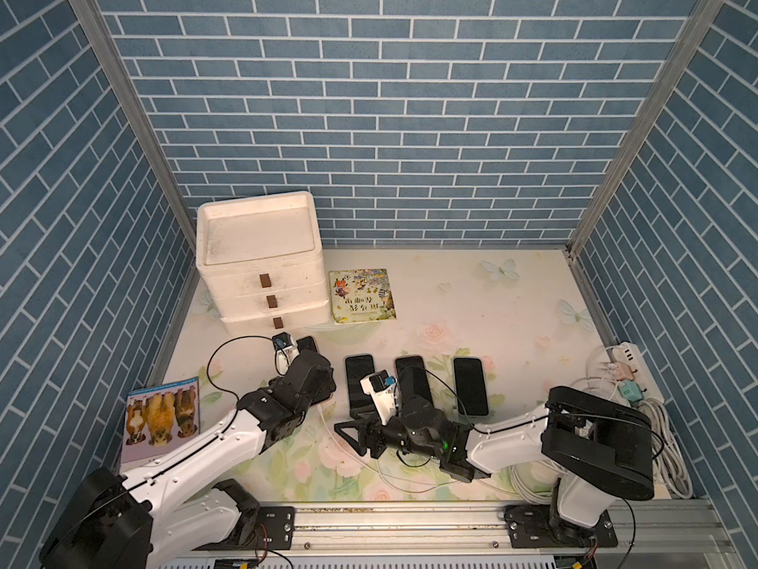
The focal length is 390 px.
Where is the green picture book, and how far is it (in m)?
(362, 295), 1.114 m
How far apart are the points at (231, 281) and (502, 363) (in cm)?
68.0
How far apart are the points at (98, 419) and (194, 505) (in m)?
0.38
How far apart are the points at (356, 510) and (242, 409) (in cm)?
36.8
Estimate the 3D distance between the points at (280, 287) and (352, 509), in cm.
49.2
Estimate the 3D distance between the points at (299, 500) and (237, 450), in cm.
33.3
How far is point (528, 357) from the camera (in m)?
0.99
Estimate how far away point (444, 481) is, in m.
0.81
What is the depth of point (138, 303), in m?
0.94
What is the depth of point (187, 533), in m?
0.53
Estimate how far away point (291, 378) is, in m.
0.65
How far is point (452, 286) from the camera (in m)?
1.14
